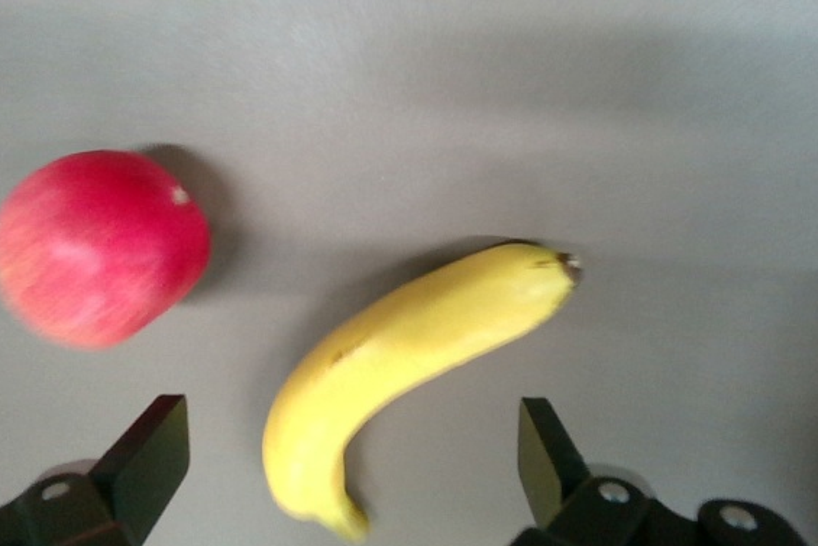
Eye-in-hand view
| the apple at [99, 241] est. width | 78 millimetres. |
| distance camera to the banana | 228 millimetres. |
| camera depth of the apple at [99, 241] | 199 millimetres. |
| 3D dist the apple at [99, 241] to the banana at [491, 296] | 150 millimetres. |
